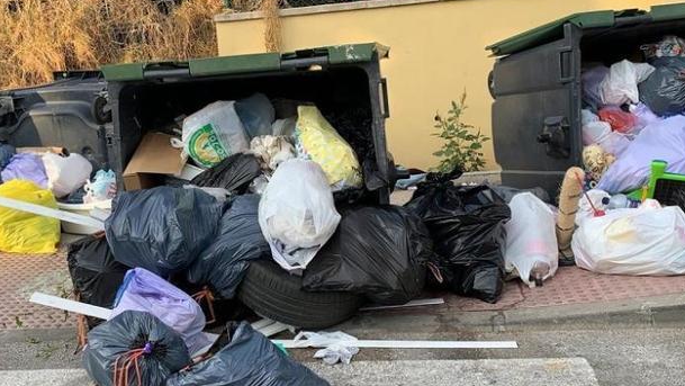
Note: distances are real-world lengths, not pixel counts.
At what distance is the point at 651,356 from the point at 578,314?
0.46 metres

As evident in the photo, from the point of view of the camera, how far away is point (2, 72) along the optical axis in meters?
8.46

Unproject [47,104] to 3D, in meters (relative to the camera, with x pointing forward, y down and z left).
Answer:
(6.55, -0.82, 2.71)

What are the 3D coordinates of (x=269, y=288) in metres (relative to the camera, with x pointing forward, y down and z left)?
(3.72, 0.49, 0.38)

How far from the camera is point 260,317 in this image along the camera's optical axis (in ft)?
13.2

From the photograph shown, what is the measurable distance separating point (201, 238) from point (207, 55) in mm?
4832

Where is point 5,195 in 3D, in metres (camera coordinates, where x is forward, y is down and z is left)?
(5.55, 0.02, 2.63)

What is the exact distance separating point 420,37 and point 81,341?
16.4 feet

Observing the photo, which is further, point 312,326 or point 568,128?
point 568,128

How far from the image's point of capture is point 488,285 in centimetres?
405

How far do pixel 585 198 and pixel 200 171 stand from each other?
8.15 ft

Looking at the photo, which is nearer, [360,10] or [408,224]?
[408,224]

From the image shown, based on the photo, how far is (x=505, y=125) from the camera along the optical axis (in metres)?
6.01

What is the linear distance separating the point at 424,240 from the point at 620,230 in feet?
3.97

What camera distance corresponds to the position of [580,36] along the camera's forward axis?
4.85 m

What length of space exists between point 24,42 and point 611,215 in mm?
6939

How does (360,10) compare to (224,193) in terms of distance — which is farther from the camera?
(360,10)

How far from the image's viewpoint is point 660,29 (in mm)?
5521

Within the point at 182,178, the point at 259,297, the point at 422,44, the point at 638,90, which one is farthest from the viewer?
the point at 422,44

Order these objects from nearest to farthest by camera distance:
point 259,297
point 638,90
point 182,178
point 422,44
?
point 259,297 < point 182,178 < point 638,90 < point 422,44

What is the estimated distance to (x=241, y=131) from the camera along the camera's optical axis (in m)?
4.70

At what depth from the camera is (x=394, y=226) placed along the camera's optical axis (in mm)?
3816

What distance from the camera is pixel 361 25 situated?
7.59m
